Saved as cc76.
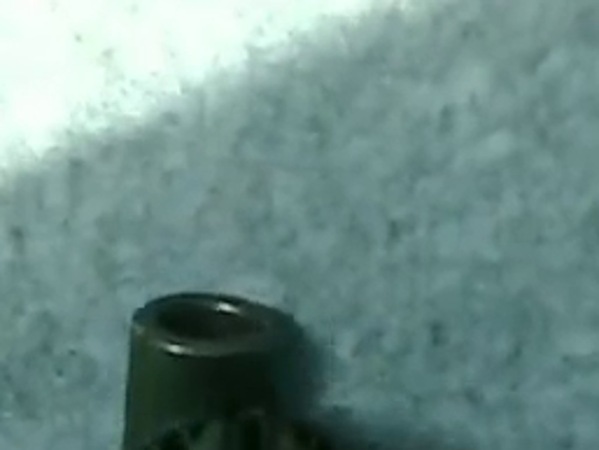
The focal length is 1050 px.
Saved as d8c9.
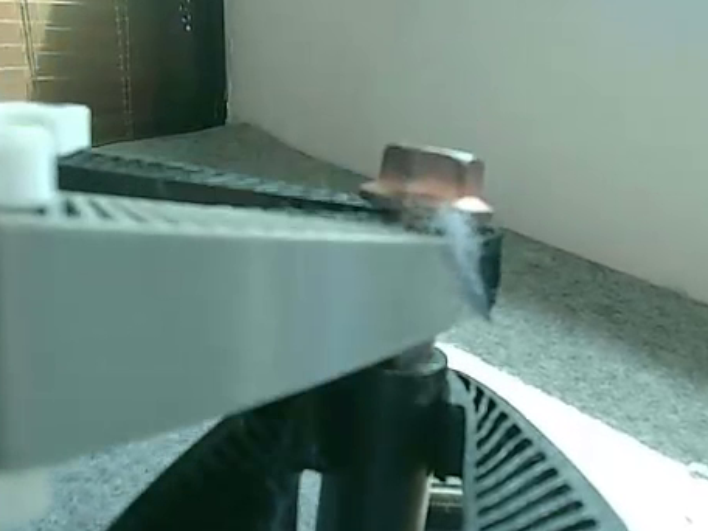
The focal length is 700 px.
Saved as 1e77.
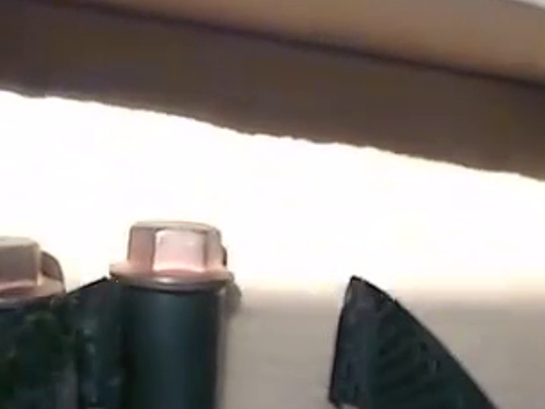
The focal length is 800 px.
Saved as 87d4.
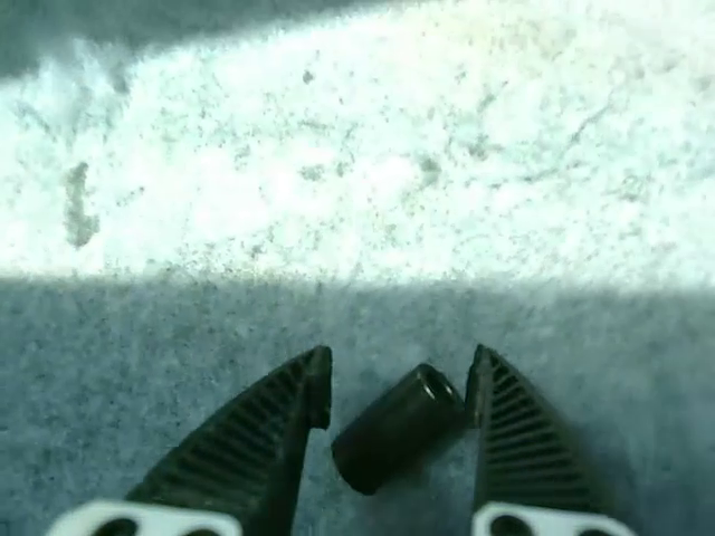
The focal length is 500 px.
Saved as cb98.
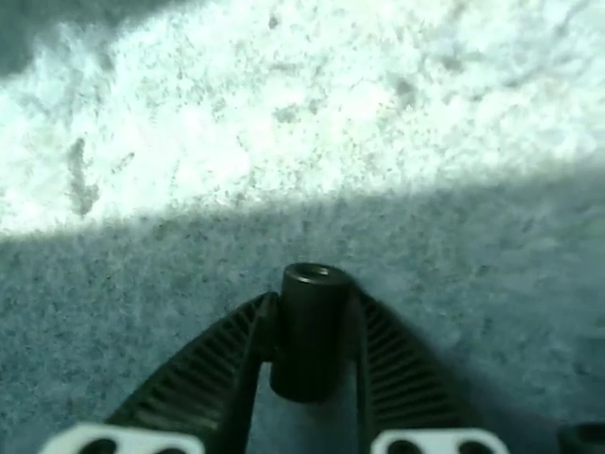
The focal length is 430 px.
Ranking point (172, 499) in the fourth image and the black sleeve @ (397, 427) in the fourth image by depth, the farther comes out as the black sleeve @ (397, 427) in the fourth image.
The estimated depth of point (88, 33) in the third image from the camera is 0.142 metres.
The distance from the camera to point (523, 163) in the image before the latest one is 0.127 metres.
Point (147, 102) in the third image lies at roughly 0.145 metres from the camera.
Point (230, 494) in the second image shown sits 0.094 metres from the camera.
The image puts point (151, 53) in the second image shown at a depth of 0.741 metres.
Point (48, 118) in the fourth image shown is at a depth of 0.173 metres.
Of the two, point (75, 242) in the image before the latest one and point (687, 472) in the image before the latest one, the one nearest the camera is point (687, 472) in the image before the latest one.
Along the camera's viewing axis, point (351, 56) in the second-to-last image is 0.139 metres out.
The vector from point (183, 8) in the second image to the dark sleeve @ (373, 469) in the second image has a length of 0.716 metres.
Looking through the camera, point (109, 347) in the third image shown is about 0.124 metres away.
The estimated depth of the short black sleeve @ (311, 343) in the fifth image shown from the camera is 0.114 metres.
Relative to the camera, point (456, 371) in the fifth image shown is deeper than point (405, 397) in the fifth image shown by 0.029 metres.
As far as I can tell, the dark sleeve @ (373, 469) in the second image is 0.117 metres from the camera.
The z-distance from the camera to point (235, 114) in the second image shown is 0.801 metres.
